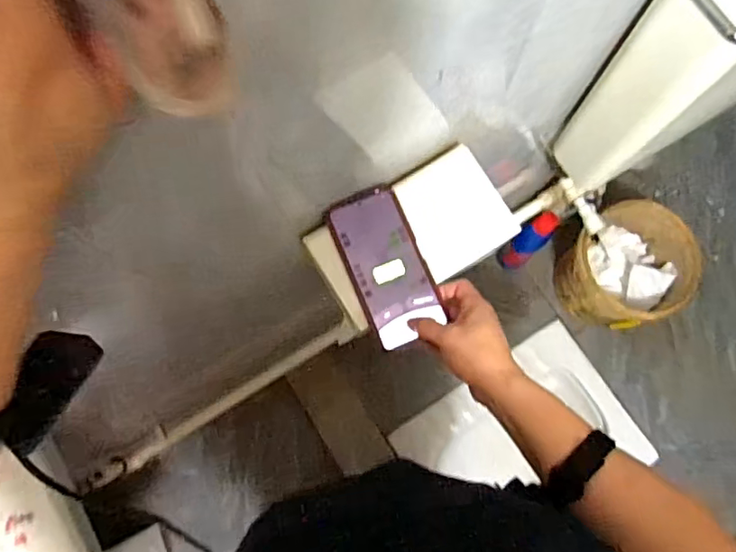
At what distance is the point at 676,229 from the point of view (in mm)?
1224

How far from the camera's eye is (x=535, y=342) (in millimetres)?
1443

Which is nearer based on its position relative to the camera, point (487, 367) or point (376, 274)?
point (487, 367)

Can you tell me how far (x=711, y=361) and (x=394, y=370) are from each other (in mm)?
815

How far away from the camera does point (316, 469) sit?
4.669 feet

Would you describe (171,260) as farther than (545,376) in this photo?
No

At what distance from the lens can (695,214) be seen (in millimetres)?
1518

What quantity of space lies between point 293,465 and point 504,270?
71.6cm

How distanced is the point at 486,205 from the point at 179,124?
742 millimetres

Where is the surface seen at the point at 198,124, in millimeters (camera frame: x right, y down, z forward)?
(-331, -298, 1135)

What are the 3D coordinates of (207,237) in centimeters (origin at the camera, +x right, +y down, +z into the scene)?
(-31.9, -7.7, 115.4)

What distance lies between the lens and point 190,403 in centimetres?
112.2

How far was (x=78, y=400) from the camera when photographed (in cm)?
98.3

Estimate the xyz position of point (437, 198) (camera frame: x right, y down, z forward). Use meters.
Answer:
(0.074, -0.082, 0.601)

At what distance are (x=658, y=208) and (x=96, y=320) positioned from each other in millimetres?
1156

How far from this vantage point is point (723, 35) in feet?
1.707

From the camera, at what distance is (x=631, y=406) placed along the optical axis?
4.598ft

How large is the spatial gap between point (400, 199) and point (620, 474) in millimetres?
328

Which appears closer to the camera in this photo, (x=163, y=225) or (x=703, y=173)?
(x=163, y=225)

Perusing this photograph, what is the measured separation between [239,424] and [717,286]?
4.243 feet

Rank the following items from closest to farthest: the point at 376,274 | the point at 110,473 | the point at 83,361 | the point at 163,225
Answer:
the point at 83,361 < the point at 376,274 < the point at 110,473 < the point at 163,225

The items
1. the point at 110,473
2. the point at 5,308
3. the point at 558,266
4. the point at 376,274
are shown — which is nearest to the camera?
the point at 5,308

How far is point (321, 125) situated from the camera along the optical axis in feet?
1.884
